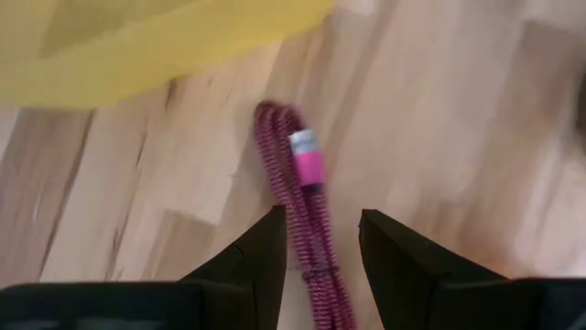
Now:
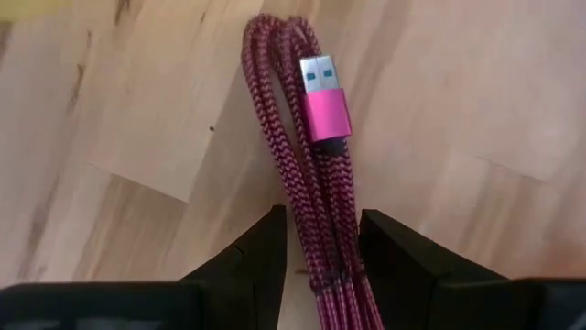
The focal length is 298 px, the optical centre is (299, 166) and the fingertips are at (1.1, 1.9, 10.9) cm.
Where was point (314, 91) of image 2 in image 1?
[300, 153]
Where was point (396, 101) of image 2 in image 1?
[355, 154]
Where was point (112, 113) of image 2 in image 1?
[164, 167]
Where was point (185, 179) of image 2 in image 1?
[215, 210]
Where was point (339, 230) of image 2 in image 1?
[319, 241]
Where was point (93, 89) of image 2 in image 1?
[152, 151]
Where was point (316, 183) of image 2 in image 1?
[304, 208]
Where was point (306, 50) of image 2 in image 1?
[295, 125]
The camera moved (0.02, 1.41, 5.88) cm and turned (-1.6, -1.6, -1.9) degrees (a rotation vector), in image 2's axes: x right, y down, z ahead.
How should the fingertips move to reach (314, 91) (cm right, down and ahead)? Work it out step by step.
Same point in image 1: (300, 153)
Lens distortion: small
Corrected for the turn = (300, 153) rotated by (1.6, 1.6, 1.9) degrees = (309, 145)
Parallax in y = 145 - 91 = 54 px
Pixels from centre = 145 - 166 = -21 px
Depth = (focal length · move down - pixels from centre · move ahead) / parallax = (298 · 1.41 - (-21) · 5.88) / 54 = (420.18 - (-123.48)) / 54 = 543.66 / 54 = 10.1 cm
Right of the camera = (x - centre x) · depth / focal length = (314 - 299) · 10.1 / 298 = 0.5 cm
Down from the camera = (y - centre y) · depth / focal length = (91 - 166) · 10.1 / 298 = -2.5 cm
Offset = (right, down, depth) - fingertips = (0.5, -2.5, 10.1) - (1.1, 1.9, 10.9) = (-0.6, -4.4, -0.8) cm
Between the fingers? no
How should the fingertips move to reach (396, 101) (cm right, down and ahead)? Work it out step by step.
Same point in image 1: (355, 154)
Lens distortion: small
Corrected for the turn = (355, 154) rotated by (1.6, 1.6, 1.9) degrees = (364, 148)
Parallax in y = 148 - 101 = 47 px
Pixels from centre = 148 - 166 = -18 px
Depth = (focal length · move down - pixels from centre · move ahead) / parallax = (298 · 1.41 - (-18) · 5.88) / 47 = (420.18 - (-105.84)) / 47 = 526.02 / 47 = 11.2 cm
Right of the camera = (x - centre x) · depth / focal length = (396 - 299) · 11.2 / 298 = 3.6 cm
Down from the camera = (y - centre y) · depth / focal length = (101 - 166) · 11.2 / 298 = -2.4 cm
Offset = (right, down, depth) - fingertips = (3.6, -2.4, 11.2) - (1.1, 1.9, 10.9) = (2.5, -4.3, 0.3) cm
Between the fingers? no
